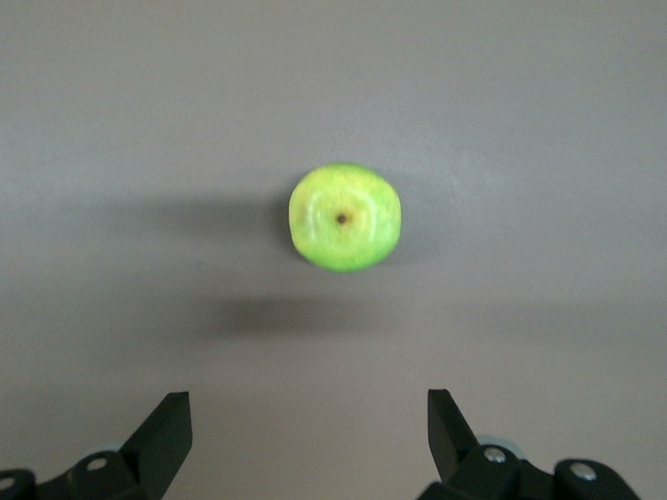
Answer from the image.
how much up/down does the arm need to go, in the gripper frame, to face the apple near 344,218 straight on
I need it in cm. Round it. Answer: Up by 7 centimetres.
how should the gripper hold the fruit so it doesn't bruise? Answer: gently, around its sides
Relative to where the hand is now, is the apple near 344,218 left or right? Answer: Right.
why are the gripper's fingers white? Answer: they aren't white, the gripper's fingers are black.
Tell me the along-axis distance from the gripper's tips to the apple near 344,218. I need it in cm. Round it. Answer: 11 centimetres.
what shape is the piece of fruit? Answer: it's roundish, with slightly flattened sides.
